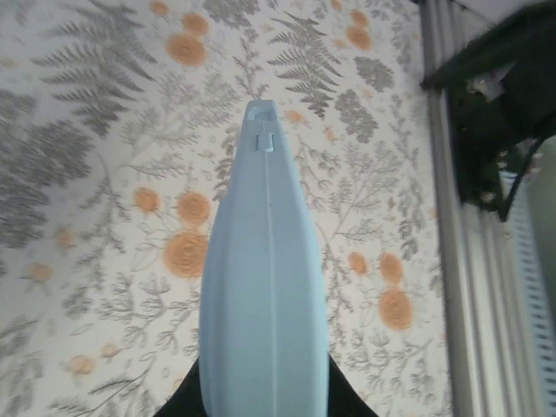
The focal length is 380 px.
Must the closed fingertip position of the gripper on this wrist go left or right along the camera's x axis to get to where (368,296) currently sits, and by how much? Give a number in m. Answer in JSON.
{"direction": "right", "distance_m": 0.088}

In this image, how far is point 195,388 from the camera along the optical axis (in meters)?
0.061

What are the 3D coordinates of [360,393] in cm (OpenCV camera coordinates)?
(6.9, 15.4, 31.6)

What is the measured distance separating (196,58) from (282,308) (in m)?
0.369

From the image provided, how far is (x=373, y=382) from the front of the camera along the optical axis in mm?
325

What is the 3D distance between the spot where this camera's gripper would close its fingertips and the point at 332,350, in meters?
0.245

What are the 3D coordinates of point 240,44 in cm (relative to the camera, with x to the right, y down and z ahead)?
(-4.2, -18.1, 41.4)

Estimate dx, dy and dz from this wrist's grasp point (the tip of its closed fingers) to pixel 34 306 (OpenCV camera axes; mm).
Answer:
(-159, 31, 144)

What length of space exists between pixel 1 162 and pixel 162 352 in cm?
18.3

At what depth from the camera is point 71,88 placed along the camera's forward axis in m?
0.309

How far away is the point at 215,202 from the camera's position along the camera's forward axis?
1.070ft

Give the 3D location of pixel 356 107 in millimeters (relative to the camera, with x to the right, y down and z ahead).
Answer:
(93, -121, 455)

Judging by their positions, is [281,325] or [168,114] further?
[168,114]

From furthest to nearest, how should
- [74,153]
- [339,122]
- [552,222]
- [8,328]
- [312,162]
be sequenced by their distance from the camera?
[552,222], [339,122], [312,162], [74,153], [8,328]

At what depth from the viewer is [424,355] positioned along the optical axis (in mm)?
359

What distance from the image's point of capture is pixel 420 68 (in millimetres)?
547

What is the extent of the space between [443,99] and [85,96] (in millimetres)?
451

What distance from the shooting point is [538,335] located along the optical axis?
1.401 ft

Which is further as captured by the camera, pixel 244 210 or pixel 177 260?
pixel 177 260

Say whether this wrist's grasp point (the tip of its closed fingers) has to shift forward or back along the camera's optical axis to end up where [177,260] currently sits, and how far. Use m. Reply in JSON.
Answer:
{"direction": "forward", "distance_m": 0.198}

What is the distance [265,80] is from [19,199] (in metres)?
0.264

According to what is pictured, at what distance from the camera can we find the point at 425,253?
0.410 m

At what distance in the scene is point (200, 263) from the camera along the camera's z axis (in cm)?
29.9

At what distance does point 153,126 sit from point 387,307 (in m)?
0.273

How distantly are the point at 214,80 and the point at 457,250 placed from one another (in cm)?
32.3

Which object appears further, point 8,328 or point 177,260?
point 177,260

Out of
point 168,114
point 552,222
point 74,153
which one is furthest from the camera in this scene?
point 552,222
